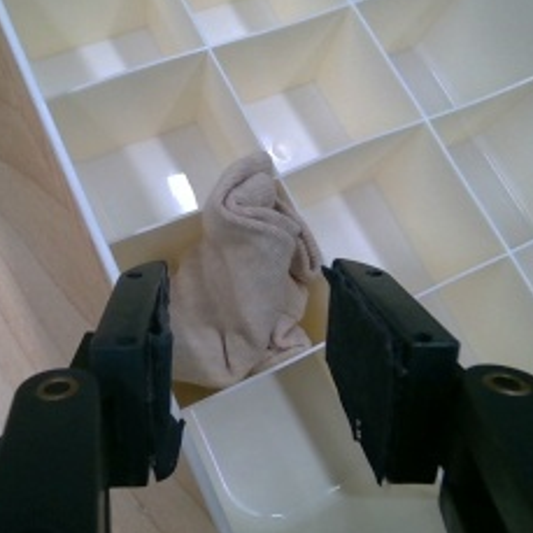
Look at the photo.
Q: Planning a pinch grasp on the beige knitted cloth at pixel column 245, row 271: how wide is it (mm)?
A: Just about 44 millimetres.
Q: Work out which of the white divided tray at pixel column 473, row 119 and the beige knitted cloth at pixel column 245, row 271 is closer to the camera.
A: The beige knitted cloth is in front.
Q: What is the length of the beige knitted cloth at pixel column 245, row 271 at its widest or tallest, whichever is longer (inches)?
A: 3.0 inches or so.
